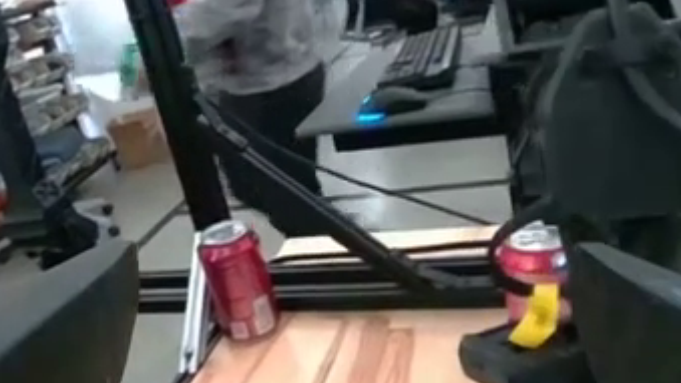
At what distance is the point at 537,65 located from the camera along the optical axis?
294mm

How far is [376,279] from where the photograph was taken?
74.1 centimetres

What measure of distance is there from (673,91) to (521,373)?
0.440 ft

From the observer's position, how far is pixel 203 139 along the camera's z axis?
2.261 feet

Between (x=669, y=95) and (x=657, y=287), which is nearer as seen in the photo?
(x=657, y=287)

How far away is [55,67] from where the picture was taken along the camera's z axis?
3.472 metres

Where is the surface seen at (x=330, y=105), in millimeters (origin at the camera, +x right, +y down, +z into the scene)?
(-24, -174, 1297)

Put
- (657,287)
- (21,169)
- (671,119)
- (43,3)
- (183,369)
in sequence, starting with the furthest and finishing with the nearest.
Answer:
(43,3) → (21,169) → (183,369) → (671,119) → (657,287)

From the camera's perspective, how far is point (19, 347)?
6.8 cm

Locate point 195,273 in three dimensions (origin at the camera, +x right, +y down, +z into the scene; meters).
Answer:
(-0.159, 0.089, 0.703)

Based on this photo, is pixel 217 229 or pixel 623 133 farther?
pixel 217 229

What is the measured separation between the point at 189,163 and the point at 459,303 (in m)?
0.321

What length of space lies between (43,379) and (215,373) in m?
0.624

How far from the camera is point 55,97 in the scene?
343.3 cm

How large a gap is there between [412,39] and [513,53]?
1.300 meters

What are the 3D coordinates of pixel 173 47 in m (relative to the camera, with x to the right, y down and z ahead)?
(-0.173, -0.150, 0.652)

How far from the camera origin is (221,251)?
66.5 cm

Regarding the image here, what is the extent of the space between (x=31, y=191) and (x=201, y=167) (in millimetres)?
231

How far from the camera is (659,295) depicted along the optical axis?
0.087 meters

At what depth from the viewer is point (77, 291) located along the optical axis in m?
0.081

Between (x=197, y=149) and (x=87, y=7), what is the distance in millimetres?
3526

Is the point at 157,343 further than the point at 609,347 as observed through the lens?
Yes

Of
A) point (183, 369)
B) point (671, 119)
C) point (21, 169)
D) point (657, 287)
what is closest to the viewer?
point (657, 287)
